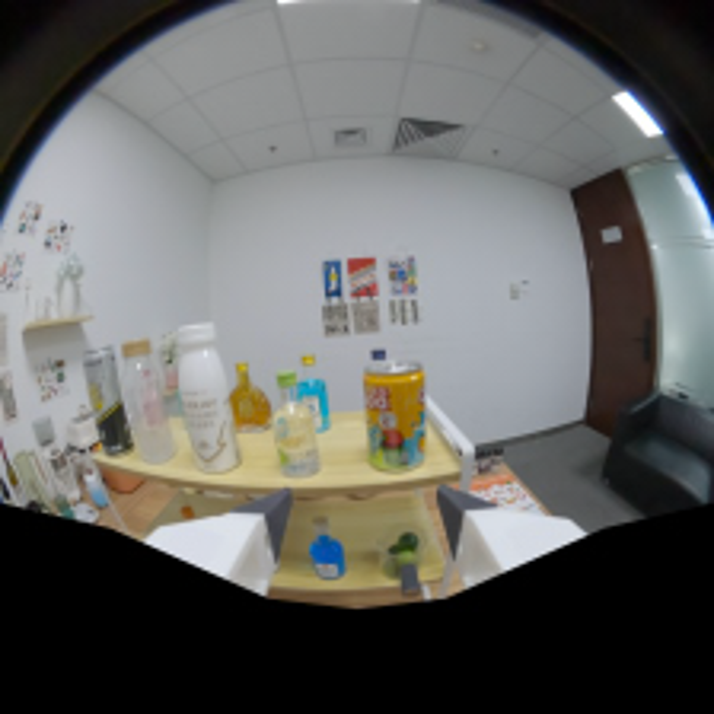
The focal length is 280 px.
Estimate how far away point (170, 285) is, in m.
1.438
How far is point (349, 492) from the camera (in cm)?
22.2
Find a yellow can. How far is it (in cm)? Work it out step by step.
Position in the image: (396, 409)
Edge pixels: (369, 417), (423, 414)
Apparent size = sqrt((423 - 369)**2 + (417 - 414)**2) = 54 px
Actual size ~ 4.6 cm
Distance from the camera = focal length * actual size / apparent size = 280 * 4.6 / 54 = 23.9 cm
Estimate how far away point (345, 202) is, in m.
1.895
